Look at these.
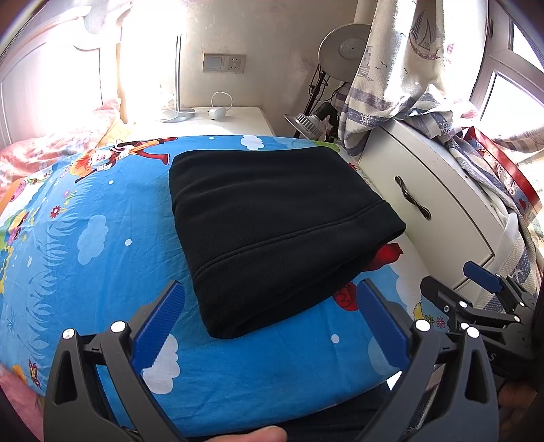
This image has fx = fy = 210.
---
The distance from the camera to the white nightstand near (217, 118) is 68.2 centimetres.
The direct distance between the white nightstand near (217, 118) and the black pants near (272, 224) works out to 57.5 centimetres.
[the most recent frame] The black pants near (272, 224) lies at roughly 30.6 centimetres from the camera.
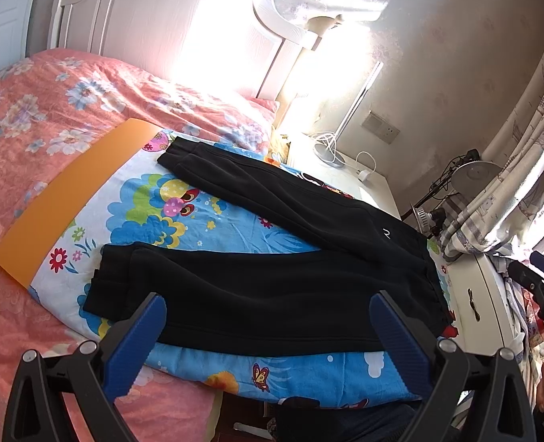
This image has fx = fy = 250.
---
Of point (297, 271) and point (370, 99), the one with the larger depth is point (370, 99).
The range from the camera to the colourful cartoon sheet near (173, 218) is 44.8 centimetres.
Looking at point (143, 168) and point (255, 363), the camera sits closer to point (255, 363).
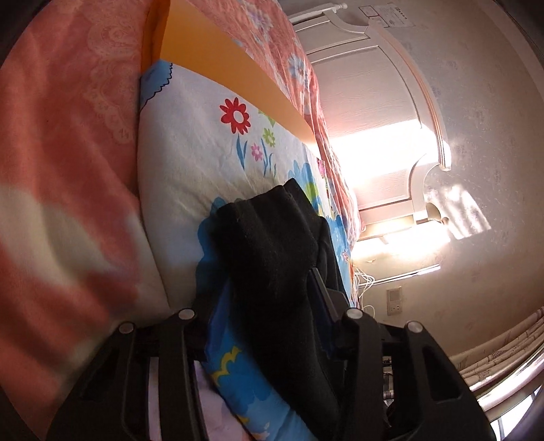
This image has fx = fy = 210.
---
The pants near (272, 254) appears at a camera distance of 11.9 centimetres.
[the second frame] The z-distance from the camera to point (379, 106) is 89.8 centimetres.
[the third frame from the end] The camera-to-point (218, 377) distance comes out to 19.7 centimetres.
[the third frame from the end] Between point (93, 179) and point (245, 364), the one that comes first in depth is point (245, 364).
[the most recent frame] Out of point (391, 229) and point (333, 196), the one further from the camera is point (391, 229).
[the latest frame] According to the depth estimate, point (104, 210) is 6.6 centimetres from the camera.
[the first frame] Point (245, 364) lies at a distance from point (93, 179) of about 50.5 centimetres.
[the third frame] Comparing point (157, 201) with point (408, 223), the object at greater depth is point (408, 223).
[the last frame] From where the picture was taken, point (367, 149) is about 86.1 centimetres away.
